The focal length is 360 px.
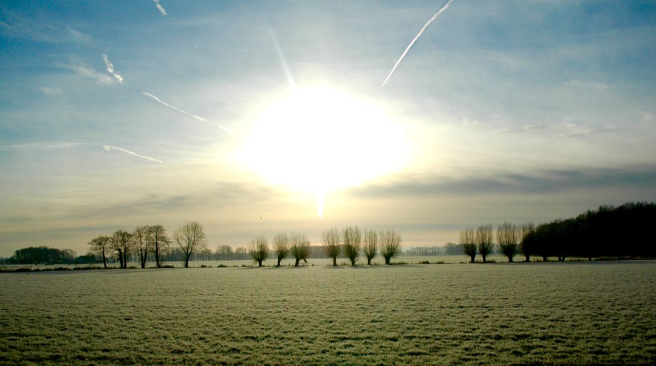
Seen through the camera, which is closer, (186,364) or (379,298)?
(186,364)

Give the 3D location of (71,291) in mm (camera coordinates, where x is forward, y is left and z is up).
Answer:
(29688, 21365, -9048)

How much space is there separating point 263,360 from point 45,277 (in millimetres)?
55829

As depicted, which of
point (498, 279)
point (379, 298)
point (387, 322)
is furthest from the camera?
point (498, 279)

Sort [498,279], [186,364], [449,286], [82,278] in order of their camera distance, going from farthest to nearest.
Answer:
[82,278] > [498,279] > [449,286] > [186,364]

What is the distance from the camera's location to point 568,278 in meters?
32.6

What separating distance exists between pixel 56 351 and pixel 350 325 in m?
10.8

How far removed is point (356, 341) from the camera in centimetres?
1286

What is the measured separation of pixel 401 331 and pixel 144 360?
9.19 meters

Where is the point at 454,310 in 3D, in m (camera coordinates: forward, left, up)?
(17.83, -6.35, -6.38)

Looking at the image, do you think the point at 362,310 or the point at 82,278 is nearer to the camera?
the point at 362,310

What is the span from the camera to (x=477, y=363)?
10.5 m

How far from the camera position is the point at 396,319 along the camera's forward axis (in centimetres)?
1611

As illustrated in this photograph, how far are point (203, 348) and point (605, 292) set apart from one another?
24640mm

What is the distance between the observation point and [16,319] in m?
17.7

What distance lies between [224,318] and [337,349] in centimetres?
765

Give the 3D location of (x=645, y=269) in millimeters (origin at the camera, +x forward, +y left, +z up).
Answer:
(42469, -37886, -10260)

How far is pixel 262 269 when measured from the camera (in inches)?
2712

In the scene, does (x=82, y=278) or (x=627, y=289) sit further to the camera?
(x=82, y=278)

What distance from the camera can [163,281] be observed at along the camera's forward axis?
126ft

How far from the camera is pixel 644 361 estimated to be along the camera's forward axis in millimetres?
10242

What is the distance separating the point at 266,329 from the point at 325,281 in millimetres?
21725

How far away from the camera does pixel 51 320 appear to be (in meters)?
17.2
